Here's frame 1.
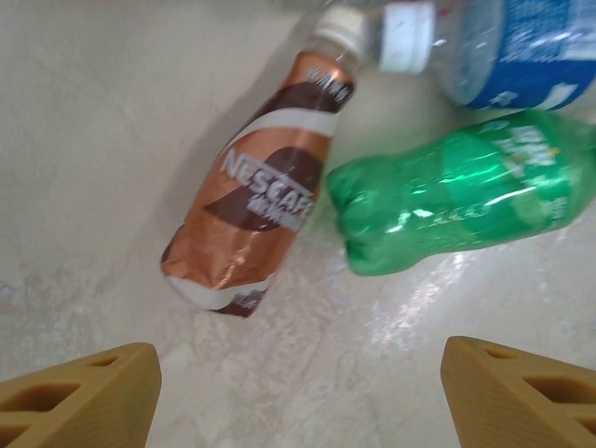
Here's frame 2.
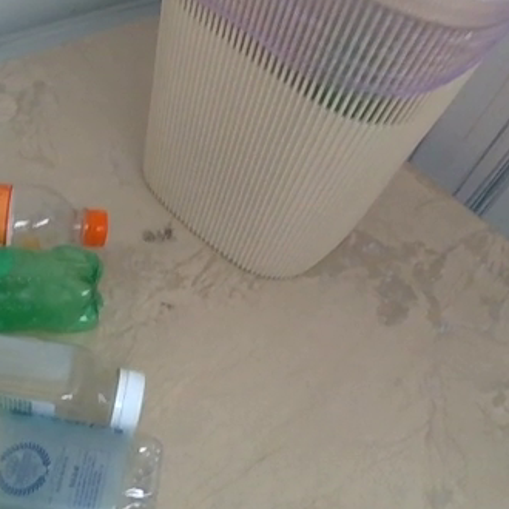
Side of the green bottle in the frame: left.
